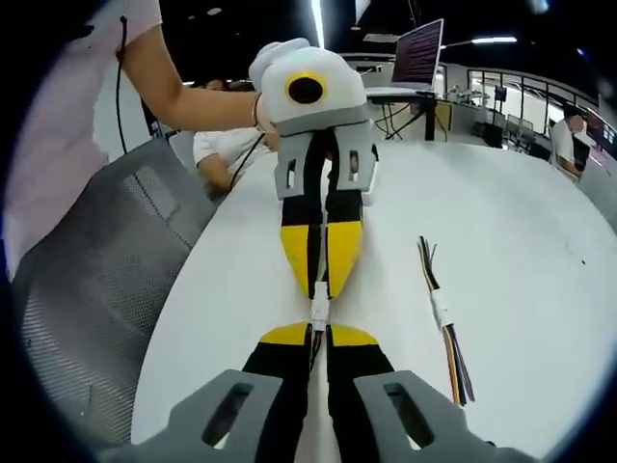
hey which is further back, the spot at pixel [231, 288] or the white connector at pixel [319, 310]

spot at pixel [231, 288]

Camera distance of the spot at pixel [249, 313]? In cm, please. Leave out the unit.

15.9

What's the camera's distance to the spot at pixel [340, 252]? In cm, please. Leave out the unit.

12.3

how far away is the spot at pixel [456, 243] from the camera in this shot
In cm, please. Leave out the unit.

18.5

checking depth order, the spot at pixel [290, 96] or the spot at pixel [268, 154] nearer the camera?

spot at pixel [290, 96]

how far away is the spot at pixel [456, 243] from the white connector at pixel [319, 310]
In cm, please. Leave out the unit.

16.7

